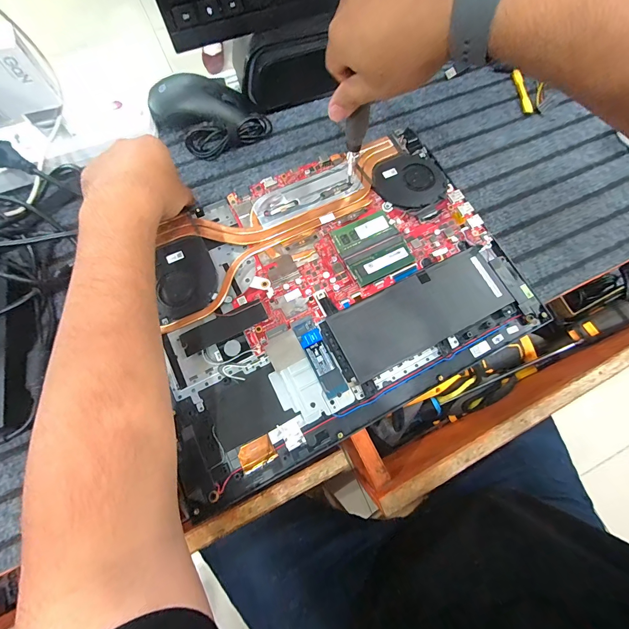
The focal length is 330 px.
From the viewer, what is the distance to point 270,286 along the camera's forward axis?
0.346 m

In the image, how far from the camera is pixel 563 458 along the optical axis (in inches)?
20.51

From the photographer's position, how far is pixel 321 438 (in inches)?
12.21

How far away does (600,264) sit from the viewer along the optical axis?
1.248 feet

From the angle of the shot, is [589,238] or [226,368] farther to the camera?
[589,238]

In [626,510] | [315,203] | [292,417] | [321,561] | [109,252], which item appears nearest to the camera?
[109,252]

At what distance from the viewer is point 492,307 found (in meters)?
0.342

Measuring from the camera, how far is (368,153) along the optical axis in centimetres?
39.4

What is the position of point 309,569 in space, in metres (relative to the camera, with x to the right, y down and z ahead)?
(-0.006, 0.321, 0.425)

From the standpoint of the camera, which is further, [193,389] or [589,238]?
[589,238]

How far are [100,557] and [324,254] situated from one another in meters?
0.289

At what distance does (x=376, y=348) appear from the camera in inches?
13.02

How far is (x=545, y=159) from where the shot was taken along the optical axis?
0.422 meters

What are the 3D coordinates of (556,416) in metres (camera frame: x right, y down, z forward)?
(0.919, 0.386, 1.236)

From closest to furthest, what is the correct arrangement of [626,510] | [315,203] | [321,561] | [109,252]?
[109,252]
[315,203]
[321,561]
[626,510]

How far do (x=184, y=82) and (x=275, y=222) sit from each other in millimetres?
207

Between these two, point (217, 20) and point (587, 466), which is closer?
point (217, 20)

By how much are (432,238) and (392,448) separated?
0.860 feet

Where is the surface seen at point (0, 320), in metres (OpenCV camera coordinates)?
(-0.288, 0.005, 0.316)

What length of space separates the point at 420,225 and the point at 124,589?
378mm

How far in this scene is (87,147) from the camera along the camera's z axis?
1.272 feet

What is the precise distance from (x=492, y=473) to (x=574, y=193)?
1.318 ft

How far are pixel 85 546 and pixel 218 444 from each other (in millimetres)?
135
